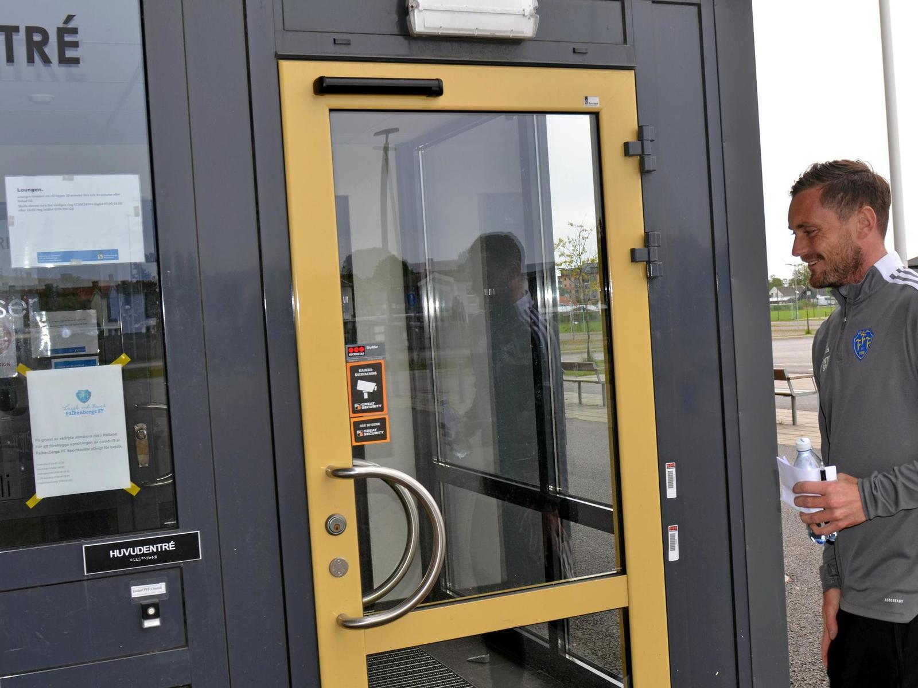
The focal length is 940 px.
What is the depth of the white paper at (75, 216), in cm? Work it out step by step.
Edges: (7, 221), (142, 221)
Actual span ≈ 33.8 cm
Span in pixels = 142 − 7 = 135 px
Distance from the camera = focal length × actual span ÷ span in pixels = 940 × 33.8 ÷ 135 = 235.3 cm
